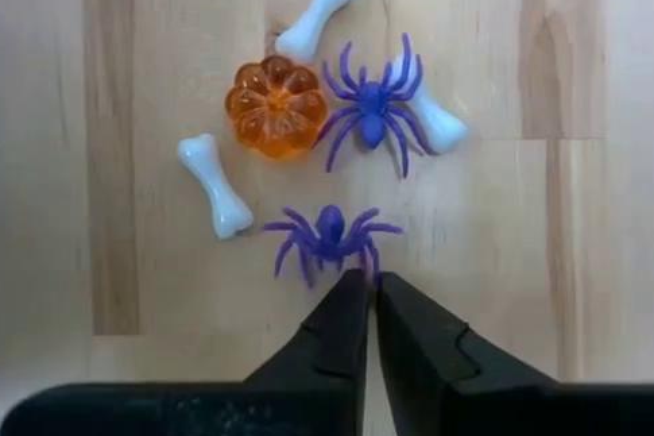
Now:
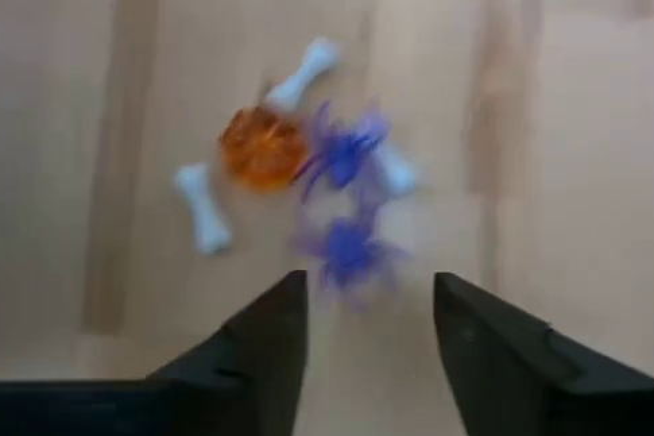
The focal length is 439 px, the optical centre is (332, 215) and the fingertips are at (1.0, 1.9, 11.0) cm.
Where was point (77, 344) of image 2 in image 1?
[93, 348]
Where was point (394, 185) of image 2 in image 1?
[434, 140]
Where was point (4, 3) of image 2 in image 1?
out of view
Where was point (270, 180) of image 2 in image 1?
[287, 146]
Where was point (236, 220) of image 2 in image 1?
[254, 195]
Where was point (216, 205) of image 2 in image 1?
[229, 180]
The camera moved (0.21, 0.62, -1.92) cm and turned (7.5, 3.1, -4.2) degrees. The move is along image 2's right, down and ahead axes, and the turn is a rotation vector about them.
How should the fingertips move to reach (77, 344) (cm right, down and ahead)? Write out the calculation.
Same point in image 1: (93, 348)
Lens distortion: small
Corrected for the turn = (93, 348) rotated by (-7.5, -3.1, 4.2) degrees = (36, 399)
Shift in y = 399 − 344 = 55 px
Pixels from centre = 399 − 215 = 184 px
Depth = (focal length × move down − pixels from centre × move ahead) / shift = (439 × 0.62 − 184 × (-1.92)) / 55 = (272.18 − (-353.28)) / 55 = 625.46 / 55 = 11.4 cm
Right of the camera = (x − centre x) × depth / focal length = (77 − 332) × 11.4 / 439 = -6.6 cm
Down from the camera = (y − centre y) × depth / focal length = (344 − 215) × 11.4 / 439 = 3.3 cm
Offset = (right, down, depth) − fingertips = (-6.6, 3.3, 11.4) − (1.0, 1.9, 11.0) = (-7.6, 1.4, 0.4) cm
Between the fingers? no
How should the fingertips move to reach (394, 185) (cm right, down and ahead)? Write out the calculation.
Same point in image 1: (434, 140)
Lens distortion: small
Corrected for the turn = (434, 140) rotated by (-7.5, -3.1, 4.2) degrees = (411, 205)
Shift in y = 205 − 185 = 20 px
Pixels from centre = 205 − 215 = -10 px
Depth = (focal length × move down − pixels from centre × move ahead) / shift = (439 × 0.62 − (-10) × (-1.92)) / 20 = (272.18 − 19.2) / 20 = 252.98 / 20 = 12.6 cm
Right of the camera = (x − centre x) × depth / focal length = (394 − 332) × 12.6 / 439 = 1.8 cm
Down from the camera = (y − centre y) × depth / focal length = (185 − 215) × 12.6 / 439 = -0.9 cm
Offset = (right, down, depth) − fingertips = (1.8, -0.9, 12.6) − (1.0, 1.9, 11.0) = (0.8, -2.8, 1.6) cm
Between the fingers? no
